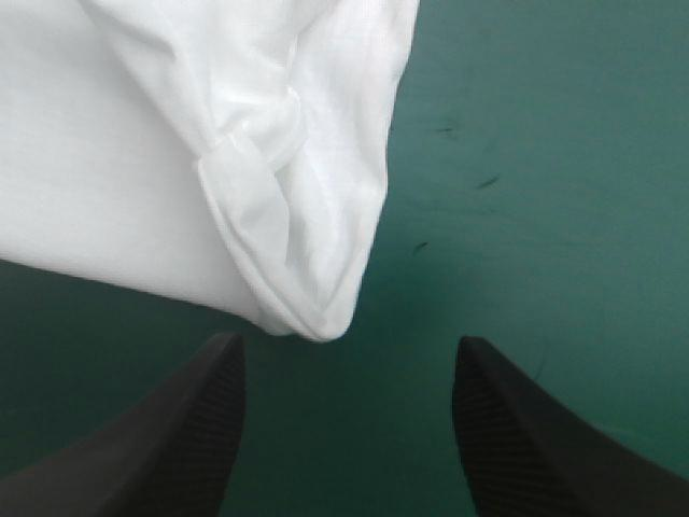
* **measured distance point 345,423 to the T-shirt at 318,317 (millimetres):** 47
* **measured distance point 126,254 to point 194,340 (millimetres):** 38
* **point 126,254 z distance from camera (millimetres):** 183
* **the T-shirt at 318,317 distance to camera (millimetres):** 166
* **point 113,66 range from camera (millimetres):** 177
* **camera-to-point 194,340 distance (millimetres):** 185
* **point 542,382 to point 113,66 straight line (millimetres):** 180
